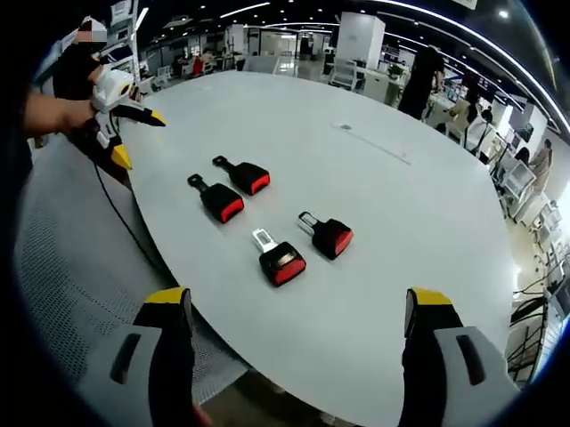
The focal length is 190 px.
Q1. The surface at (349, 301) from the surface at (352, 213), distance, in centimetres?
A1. 16.6 centimetres

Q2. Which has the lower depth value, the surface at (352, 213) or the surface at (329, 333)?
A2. The surface at (329, 333)

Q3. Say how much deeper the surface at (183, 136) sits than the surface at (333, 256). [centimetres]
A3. 23.6 centimetres

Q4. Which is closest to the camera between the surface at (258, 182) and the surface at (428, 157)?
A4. The surface at (258, 182)

